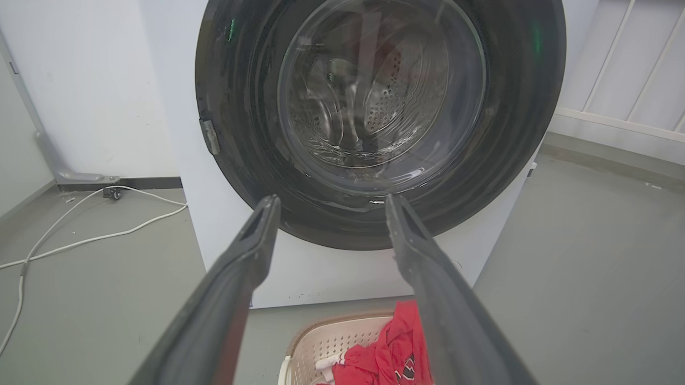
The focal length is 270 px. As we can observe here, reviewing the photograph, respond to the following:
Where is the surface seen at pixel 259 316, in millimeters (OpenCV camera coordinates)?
(-192, 287, 629)

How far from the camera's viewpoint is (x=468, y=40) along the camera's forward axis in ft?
1.168

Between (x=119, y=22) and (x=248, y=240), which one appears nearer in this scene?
(x=248, y=240)

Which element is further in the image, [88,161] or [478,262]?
[88,161]

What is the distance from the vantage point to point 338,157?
47.1 centimetres

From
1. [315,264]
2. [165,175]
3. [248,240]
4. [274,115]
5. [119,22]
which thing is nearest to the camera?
[248,240]

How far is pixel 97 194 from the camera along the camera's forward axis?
102.7 centimetres

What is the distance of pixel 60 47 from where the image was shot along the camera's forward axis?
0.781m

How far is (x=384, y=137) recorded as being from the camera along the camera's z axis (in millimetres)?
473

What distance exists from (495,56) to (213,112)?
14.88 inches

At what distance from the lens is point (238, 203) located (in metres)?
0.454

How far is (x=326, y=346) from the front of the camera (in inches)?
19.27

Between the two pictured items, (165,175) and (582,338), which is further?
(165,175)

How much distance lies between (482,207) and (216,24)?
1.539 ft

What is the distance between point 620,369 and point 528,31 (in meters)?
0.720

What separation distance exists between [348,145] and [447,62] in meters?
0.198

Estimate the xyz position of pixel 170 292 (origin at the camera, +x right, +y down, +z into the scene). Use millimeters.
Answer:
(-434, 253, 674)

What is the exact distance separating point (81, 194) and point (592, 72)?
240.8cm

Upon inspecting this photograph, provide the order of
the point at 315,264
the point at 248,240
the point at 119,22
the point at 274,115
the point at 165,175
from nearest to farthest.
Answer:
the point at 248,240 < the point at 274,115 < the point at 315,264 < the point at 119,22 < the point at 165,175

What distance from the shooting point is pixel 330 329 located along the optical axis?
47.4cm

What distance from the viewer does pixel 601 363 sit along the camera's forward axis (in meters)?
0.558

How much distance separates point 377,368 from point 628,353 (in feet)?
1.958

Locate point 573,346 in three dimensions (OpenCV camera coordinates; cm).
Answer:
(51.8, 34.7, 59.1)
